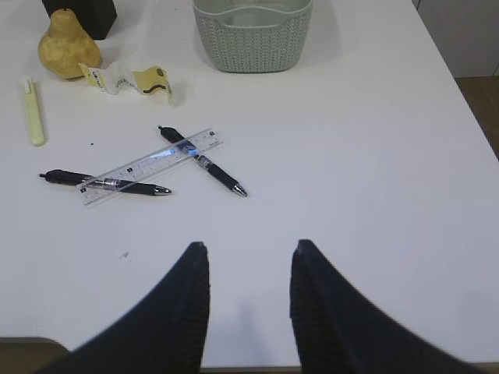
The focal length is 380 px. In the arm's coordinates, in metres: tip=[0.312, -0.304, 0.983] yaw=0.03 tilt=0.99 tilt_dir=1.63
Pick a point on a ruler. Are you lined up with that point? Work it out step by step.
Ruler: at (96, 190)
Spot straight below the gripper: (253, 351)
Gap right in the picture ≈ -0.158 m
Gap up in the picture ≈ 0.155 m
Picture right, in the arm's axes = (cos(yaw), sin(yaw)) = (cos(0.03), sin(0.03)) = (1.000, 0.030)
Picture up, in the arm's axes = (-sin(yaw), cos(yaw)) = (-0.030, 1.000)
Move = gap right * picture right + gap up * picture up = -0.158 * (1.000, 0.030) + 0.155 * (-0.030, 1.000) = (-0.163, 0.150) m
Goal = tip + move = (0.312, -0.304) + (-0.163, 0.150) = (0.149, -0.154) m
Length of the move = sqrt((-0.163)^2 + 0.150^2) = 0.222 m
Lined up (within 0.02 m)? 0.222 >= 0.02, so no
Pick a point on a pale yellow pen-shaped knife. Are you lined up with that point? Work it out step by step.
Pale yellow pen-shaped knife: at (35, 125)
Spot straight below the gripper: (253, 351)
Gap right in the picture ≈ -0.260 m
Gap up in the picture ≈ 0.259 m
Picture right, in the arm's axes = (cos(yaw), sin(yaw)) = (cos(0.03), sin(0.03)) = (1.000, 0.030)
Picture up, in the arm's axes = (-sin(yaw), cos(yaw)) = (-0.030, 1.000)
Move = gap right * picture right + gap up * picture up = -0.260 * (1.000, 0.030) + 0.259 * (-0.030, 1.000) = (-0.268, 0.251) m
Goal = tip + move = (0.312, -0.304) + (-0.268, 0.251) = (0.044, -0.053) m
Length of the move = sqrt((-0.268)^2 + 0.251^2) = 0.367 m
Lined up (within 0.02 m)? 0.367 >= 0.02, so no
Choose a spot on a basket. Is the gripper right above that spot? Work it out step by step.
Basket: at (248, 35)
Spot straight below the gripper: (253, 351)
Gap right in the picture ≈ 0.000 m
Gap up in the picture ≈ 0.345 m
Picture right, in the arm's axes = (cos(yaw), sin(yaw)) = (cos(0.03), sin(0.03)) = (1.000, 0.030)
Picture up, in the arm's axes = (-sin(yaw), cos(yaw)) = (-0.030, 1.000)
Move = gap right * picture right + gap up * picture up = 0.000 * (1.000, 0.030) + 0.345 * (-0.030, 1.000) = (-0.010, 0.345) m
Goal = tip + move = (0.312, -0.304) + (-0.010, 0.345) = (0.302, 0.041) m
Length of the move = sqrt((-0.010)^2 + 0.345^2) = 0.345 m
Lined up (within 0.02 m)? 0.345 >= 0.02, so no
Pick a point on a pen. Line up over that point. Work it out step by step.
Pen: at (170, 134)
Spot straight below the gripper: (253, 351)
Gap right in the picture ≈ -0.093 m
Gap up in the picture ≈ 0.233 m
Picture right, in the arm's axes = (cos(yaw), sin(yaw)) = (cos(0.03), sin(0.03)) = (1.000, 0.030)
Picture up, in the arm's axes = (-sin(yaw), cos(yaw)) = (-0.030, 1.000)
Move = gap right * picture right + gap up * picture up = -0.093 * (1.000, 0.030) + 0.233 * (-0.030, 1.000) = (-0.100, 0.230) m
Goal = tip + move = (0.312, -0.304) + (-0.100, 0.230) = (0.212, -0.074) m
Length of the move = sqrt((-0.100)^2 + 0.230^2) = 0.251 m
Lined up to begin with (within 0.02 m)? 0.251 >= 0.02, so no
